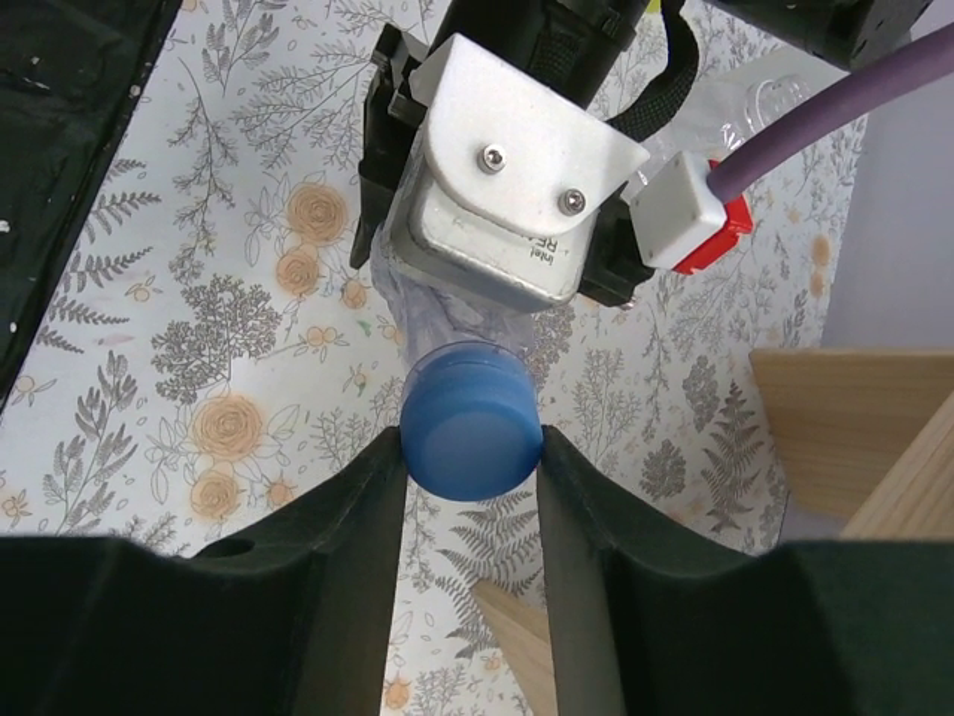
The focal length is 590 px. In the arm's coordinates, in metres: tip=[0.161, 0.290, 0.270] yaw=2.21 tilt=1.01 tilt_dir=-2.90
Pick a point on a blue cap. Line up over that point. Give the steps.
Blue cap: at (471, 431)
Spot straight below the gripper: (472, 439)
Error right in the picture ≈ -0.011 m
Error up in the picture ≈ 0.005 m
Picture right, in the arm's axes = (cos(yaw), sin(yaw)) = (cos(2.21), sin(2.21)) = (-0.597, 0.803)
Picture up, in the arm's axes = (-sin(yaw), cos(yaw)) = (-0.803, -0.597)
Move = error right × picture right + error up × picture up = -0.011 × (-0.597, 0.803) + 0.005 × (-0.803, -0.597) = (0.003, -0.012) m
Target = tip + move = (0.161, 0.290) + (0.003, -0.012) = (0.164, 0.278) m
Length of the move = √(0.003² + (-0.012)²) = 0.012 m
Lined up before the move (within 0.02 m)? 0.012 < 0.02, so yes
